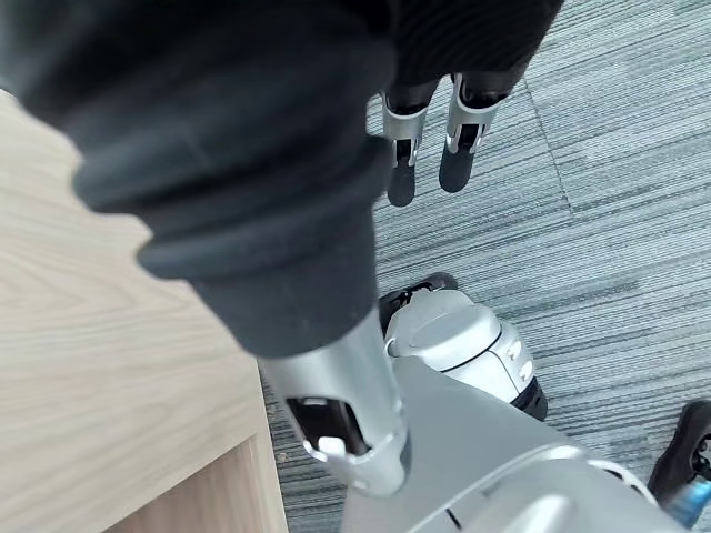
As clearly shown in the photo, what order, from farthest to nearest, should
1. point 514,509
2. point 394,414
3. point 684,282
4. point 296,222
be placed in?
point 684,282 > point 514,509 > point 394,414 > point 296,222

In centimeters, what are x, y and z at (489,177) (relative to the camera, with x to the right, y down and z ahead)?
(24.3, -17.3, 56.8)

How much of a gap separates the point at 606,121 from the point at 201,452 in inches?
30.47

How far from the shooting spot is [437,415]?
0.16m

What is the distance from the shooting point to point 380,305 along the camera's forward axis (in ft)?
1.91

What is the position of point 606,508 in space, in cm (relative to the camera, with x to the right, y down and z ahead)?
(7.9, 6.9, 10.0)

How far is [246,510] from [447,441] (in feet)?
1.86

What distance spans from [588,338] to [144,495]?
2.013 feet

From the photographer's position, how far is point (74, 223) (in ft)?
1.15

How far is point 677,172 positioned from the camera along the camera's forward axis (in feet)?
1.64

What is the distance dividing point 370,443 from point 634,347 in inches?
23.55

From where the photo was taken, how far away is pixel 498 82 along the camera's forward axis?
124 mm

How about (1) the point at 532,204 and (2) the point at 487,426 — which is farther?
(1) the point at 532,204

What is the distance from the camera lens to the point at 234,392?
550mm

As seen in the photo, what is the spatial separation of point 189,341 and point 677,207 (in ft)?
2.43

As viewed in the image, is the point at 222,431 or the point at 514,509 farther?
the point at 222,431

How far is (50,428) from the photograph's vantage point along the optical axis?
281 mm

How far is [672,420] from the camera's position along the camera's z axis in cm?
47.2

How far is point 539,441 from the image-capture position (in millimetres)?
125

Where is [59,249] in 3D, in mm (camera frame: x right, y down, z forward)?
(-278, -29, 327)

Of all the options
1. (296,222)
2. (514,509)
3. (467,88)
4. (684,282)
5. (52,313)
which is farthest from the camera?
(684,282)

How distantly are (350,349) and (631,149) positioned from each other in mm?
672

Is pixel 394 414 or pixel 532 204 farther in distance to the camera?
pixel 532 204
